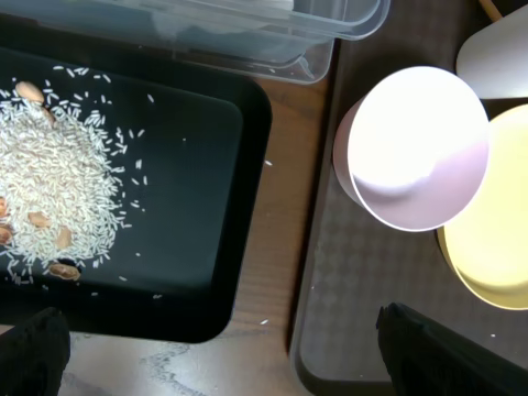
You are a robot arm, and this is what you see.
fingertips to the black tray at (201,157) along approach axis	0.192 meters
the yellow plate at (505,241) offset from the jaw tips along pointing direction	0.212 meters
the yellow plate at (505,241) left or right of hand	right
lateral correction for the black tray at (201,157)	left
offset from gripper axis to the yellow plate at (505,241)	right by 0.269 meters, then down by 0.111 meters
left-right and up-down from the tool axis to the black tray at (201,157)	left by 0.014 meters, then down by 0.021 meters
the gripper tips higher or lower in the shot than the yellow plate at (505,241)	lower
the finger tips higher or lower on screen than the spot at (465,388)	higher
